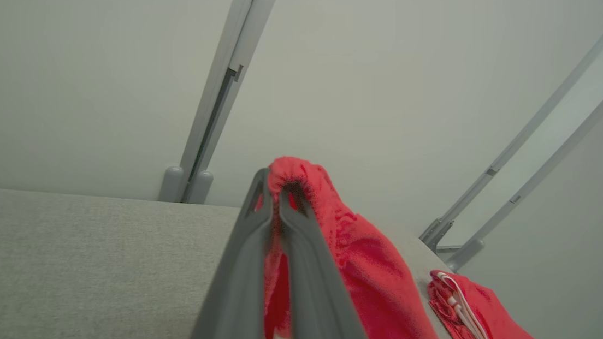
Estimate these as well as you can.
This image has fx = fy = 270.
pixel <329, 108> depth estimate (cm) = 62.9
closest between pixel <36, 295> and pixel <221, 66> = pixel <36, 295>
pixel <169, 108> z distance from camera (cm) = 48.3
